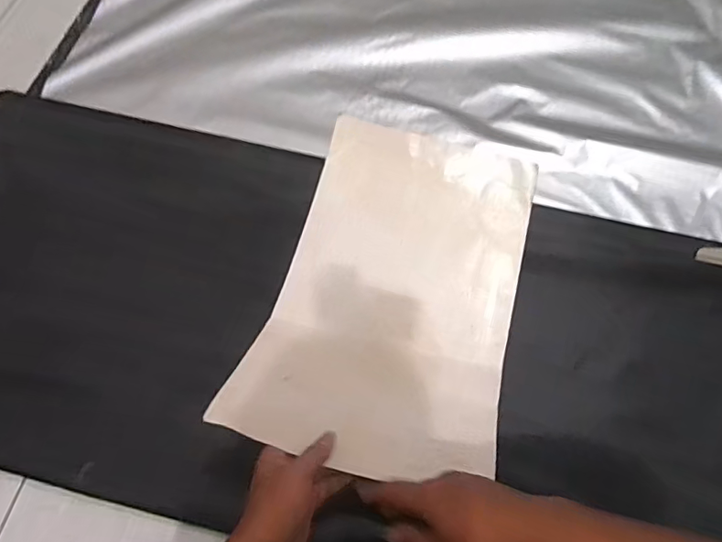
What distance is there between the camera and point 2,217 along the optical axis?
72.9 centimetres

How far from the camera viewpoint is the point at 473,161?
0.729m

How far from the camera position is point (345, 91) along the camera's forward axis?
82.2 cm

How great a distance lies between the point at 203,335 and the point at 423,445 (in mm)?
294

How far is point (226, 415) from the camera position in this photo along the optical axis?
20.92 inches

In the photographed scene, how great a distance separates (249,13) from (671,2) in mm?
728

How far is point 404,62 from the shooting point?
2.758ft

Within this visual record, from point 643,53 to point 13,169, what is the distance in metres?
0.968

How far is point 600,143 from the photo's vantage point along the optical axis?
76.0cm

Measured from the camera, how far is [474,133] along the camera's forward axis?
0.773 metres

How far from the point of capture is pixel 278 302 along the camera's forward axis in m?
0.673

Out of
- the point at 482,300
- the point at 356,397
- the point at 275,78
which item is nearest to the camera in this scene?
the point at 356,397

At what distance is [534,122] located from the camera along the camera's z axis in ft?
2.570

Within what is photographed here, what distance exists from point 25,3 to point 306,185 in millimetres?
659

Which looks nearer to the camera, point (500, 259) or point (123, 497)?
point (123, 497)

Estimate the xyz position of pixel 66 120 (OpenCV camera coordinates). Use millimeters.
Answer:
(-418, -215, 774)

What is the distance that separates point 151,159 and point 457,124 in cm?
47.5

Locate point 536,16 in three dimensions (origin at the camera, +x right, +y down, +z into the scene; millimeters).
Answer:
(300, -434, 852)

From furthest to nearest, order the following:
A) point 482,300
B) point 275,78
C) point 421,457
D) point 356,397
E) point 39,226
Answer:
point 275,78, point 39,226, point 482,300, point 356,397, point 421,457

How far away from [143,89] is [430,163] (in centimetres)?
46.8

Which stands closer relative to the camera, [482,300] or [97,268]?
[482,300]

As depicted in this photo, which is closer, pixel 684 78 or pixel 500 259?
pixel 500 259

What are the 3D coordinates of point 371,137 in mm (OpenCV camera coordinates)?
(16, -189, 732)
